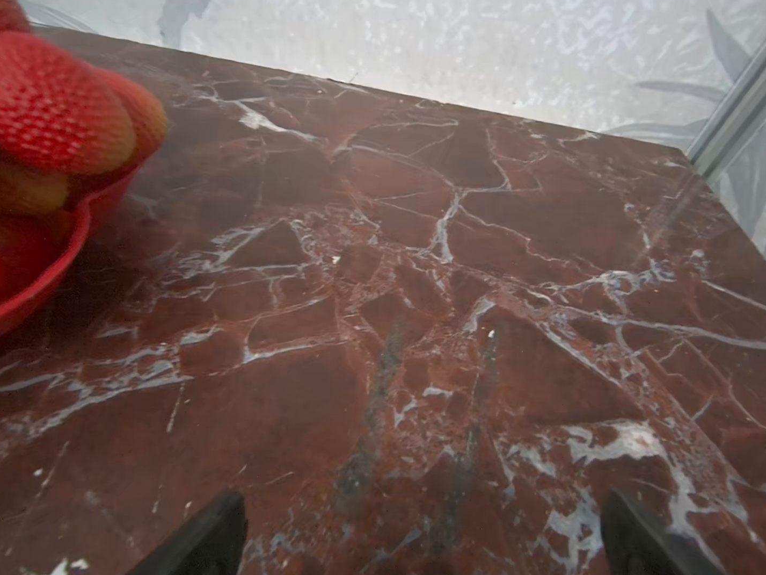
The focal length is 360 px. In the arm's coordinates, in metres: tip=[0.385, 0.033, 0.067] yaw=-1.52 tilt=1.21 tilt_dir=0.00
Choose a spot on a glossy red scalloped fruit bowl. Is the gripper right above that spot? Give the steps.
Glossy red scalloped fruit bowl: pixel (98, 204)
Spot straight below the gripper: (393, 553)
Gap right in the picture ≈ -0.139 m
Gap up in the picture ≈ 0.112 m
Picture right, in the arm's axes = (cos(yaw), sin(yaw)) = (cos(-1.52), sin(-1.52)) = (0.051, -0.999)
Picture up, in the arm's axes = (-sin(yaw), cos(yaw)) = (0.999, 0.051)
Move = gap right × picture right + gap up × picture up = -0.139 × (0.051, -0.999) + 0.112 × (0.999, 0.051) = (0.105, 0.145) m
New position = tip + move = (0.385, 0.033) + (0.105, 0.145) = (0.490, 0.178) m
Length of the move = √(0.105² + 0.145²) = 0.179 m
Lined up (within 0.02 m)? 0.179 ≥ 0.02, so no
